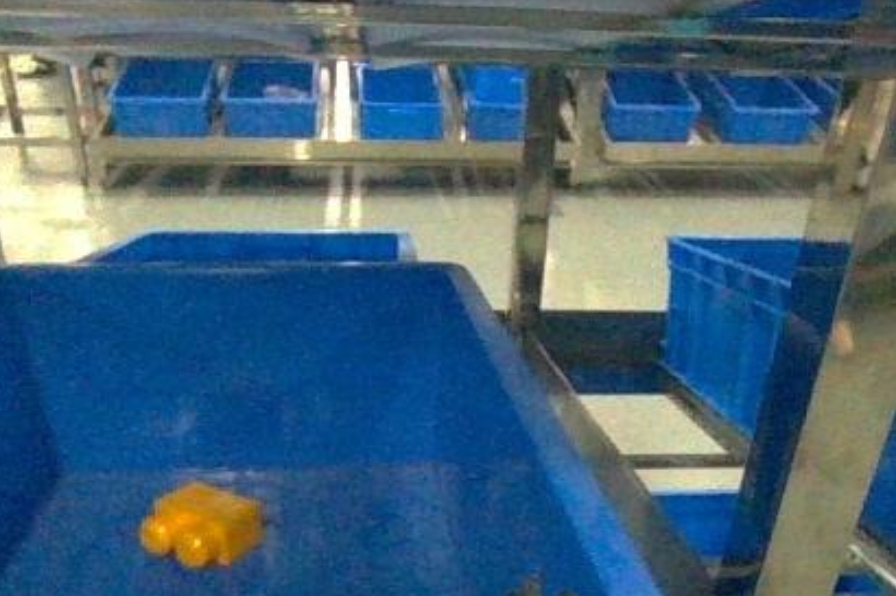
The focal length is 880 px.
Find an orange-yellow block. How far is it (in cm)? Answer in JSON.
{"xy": [206, 525], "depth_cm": 57.6}
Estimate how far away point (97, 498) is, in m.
0.662
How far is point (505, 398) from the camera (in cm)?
43.6
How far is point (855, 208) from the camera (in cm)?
29.8
